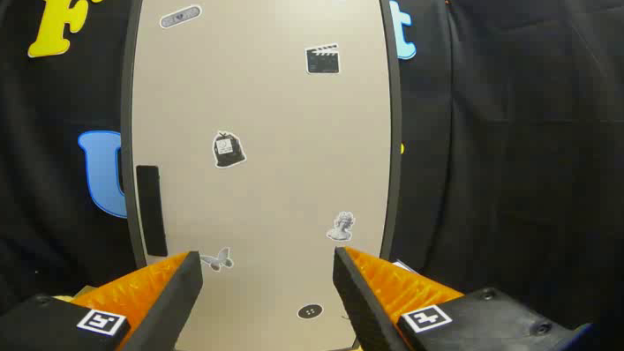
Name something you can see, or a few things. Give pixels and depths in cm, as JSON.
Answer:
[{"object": "cabinet", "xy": [261, 154], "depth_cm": 34.9}, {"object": "dark vertical handle", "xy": [150, 210], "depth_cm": 33.0}]

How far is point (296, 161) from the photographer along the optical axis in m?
0.361

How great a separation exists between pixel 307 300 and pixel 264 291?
0.228 ft

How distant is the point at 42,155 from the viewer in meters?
0.598

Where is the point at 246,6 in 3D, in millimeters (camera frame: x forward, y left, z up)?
(304, 78, 248)

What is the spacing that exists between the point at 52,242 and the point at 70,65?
675 mm

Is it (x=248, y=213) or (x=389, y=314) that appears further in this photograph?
(x=248, y=213)

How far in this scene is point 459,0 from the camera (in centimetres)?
85.8

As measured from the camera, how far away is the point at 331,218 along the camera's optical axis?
1.269ft

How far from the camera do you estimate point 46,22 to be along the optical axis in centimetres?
48.8

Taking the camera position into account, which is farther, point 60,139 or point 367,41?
point 60,139

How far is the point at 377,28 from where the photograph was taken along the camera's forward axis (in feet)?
1.155

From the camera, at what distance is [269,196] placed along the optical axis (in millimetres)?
362

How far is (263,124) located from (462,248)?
1.070m

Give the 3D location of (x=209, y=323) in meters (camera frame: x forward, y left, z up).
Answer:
(0.386, 0.147, -0.279)

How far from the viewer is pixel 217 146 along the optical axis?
335 millimetres

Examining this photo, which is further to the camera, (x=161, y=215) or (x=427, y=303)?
(x=161, y=215)

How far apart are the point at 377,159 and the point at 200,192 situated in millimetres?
236
